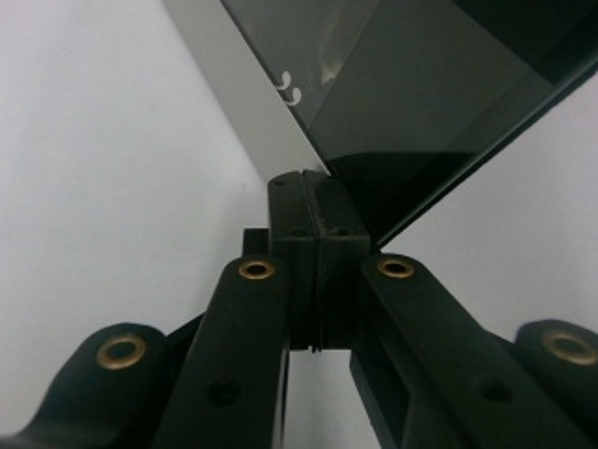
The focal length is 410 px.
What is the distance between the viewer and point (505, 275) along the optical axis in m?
0.13

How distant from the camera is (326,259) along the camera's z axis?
0.08m

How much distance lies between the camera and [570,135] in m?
0.15

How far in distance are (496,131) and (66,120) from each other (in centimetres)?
12.8

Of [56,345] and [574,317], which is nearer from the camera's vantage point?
[56,345]

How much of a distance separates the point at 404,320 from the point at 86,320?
86mm

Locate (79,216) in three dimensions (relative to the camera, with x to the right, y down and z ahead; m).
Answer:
(-0.066, -0.003, 0.118)

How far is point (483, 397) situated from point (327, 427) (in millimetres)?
63

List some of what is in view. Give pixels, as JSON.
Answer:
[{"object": "smooth dark glass", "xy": [428, 85]}]

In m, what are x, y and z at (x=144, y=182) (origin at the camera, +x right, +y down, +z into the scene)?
(-0.049, -0.013, 0.125)

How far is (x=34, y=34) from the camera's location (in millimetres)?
143

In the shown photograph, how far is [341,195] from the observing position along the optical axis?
0.10 m

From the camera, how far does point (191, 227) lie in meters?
0.12

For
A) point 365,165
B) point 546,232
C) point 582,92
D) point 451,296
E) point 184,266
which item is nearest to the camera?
point 451,296

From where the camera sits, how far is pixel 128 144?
130 mm

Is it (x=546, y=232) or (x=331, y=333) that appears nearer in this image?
(x=331, y=333)

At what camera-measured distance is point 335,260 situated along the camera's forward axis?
83 mm

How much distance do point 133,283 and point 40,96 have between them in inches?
3.01
